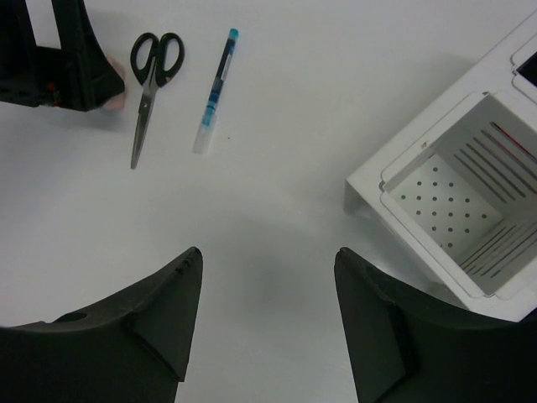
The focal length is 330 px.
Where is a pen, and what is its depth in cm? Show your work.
Pixel: (216, 92)
Edges: (198, 153), (235, 28)
Apparent span = √((235 − 198)² + (153 − 28)²) = 130 px
Actual span ≈ 14.1 cm
Depth = focal length × actual span / apparent span = 330 × 14.1 / 130 = 35.8 cm
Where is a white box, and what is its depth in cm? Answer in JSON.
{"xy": [394, 168], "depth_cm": 17.5}
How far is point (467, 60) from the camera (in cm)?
30.2
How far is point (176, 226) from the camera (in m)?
0.335
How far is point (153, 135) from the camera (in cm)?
35.8
